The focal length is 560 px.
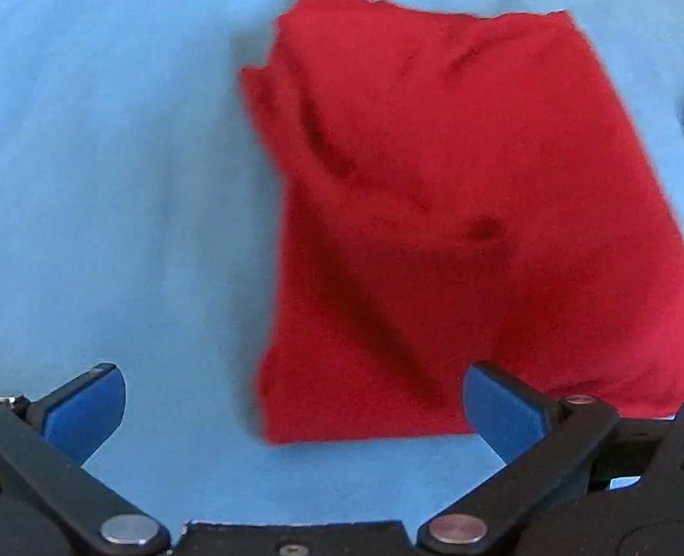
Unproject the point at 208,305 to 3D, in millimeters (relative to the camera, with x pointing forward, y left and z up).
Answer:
(223, 55, -11)

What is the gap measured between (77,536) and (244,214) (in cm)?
20.0

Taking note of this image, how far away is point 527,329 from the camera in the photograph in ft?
0.725

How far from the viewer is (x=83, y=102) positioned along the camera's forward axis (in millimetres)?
263

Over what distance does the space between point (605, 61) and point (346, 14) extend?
0.222 m

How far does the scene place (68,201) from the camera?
0.232 metres

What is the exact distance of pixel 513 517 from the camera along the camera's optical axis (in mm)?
66

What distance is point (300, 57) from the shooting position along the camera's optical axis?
0.296m

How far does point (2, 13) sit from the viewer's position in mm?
287

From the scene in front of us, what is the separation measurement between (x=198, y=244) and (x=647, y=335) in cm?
20.0

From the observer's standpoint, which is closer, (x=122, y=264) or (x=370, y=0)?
(x=122, y=264)

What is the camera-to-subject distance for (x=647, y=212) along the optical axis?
0.252 metres

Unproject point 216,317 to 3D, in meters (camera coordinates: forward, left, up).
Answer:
(0.221, 0.051, -0.016)

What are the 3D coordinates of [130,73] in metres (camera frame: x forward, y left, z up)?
(0.281, 0.118, 0.115)

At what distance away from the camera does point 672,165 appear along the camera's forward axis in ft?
1.099

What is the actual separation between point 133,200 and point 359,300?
0.113 m

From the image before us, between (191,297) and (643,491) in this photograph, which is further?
(191,297)

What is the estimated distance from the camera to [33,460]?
73mm

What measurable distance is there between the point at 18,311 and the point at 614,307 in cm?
25.2

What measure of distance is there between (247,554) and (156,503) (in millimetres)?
135

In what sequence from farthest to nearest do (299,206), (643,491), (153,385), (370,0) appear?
(370,0) → (299,206) → (153,385) → (643,491)

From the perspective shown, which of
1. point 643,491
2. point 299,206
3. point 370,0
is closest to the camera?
point 643,491
